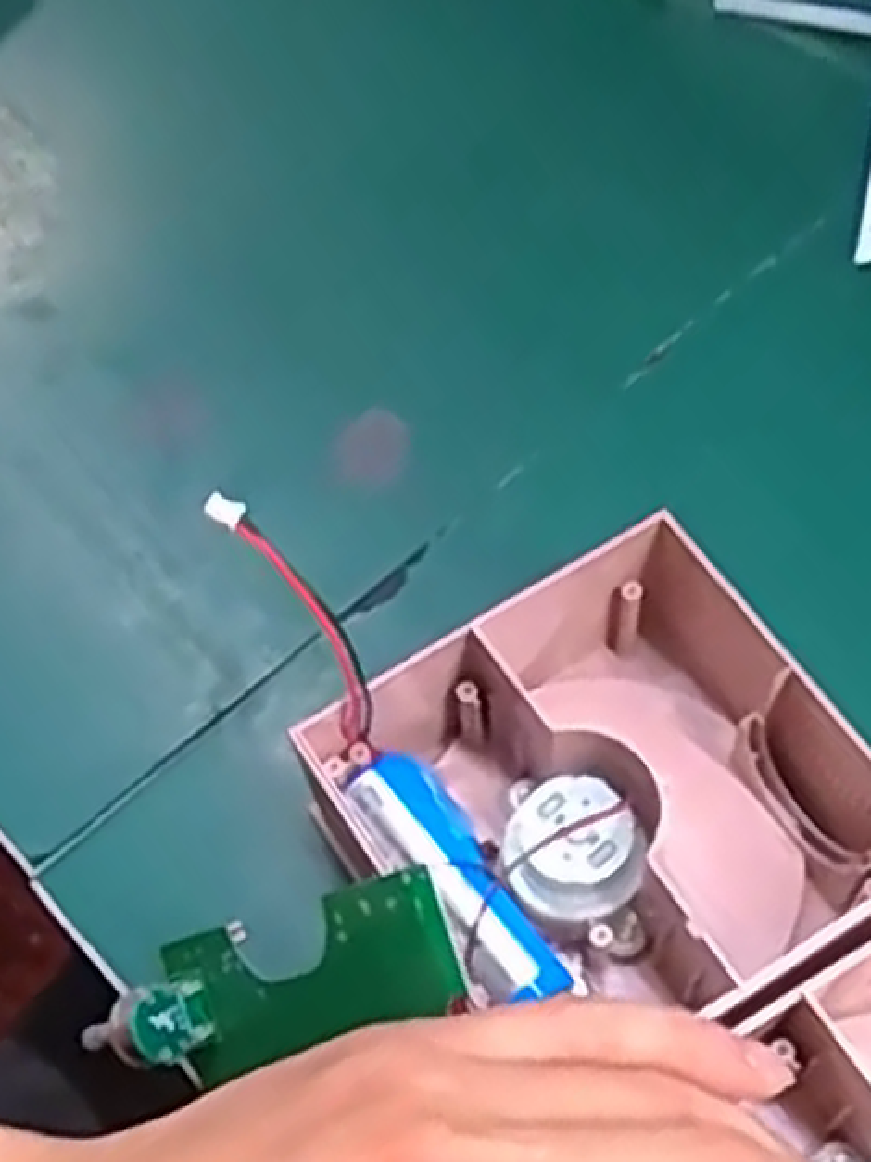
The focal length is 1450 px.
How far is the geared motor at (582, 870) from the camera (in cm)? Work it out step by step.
Endpoints: (573, 774), (573, 945)
Actual span: about 3.7 cm
Apparent span = 945 - 774 = 171 px
Depth = focal length * actual span / apparent span = 1450 * 3.7 / 171 = 31.4 cm
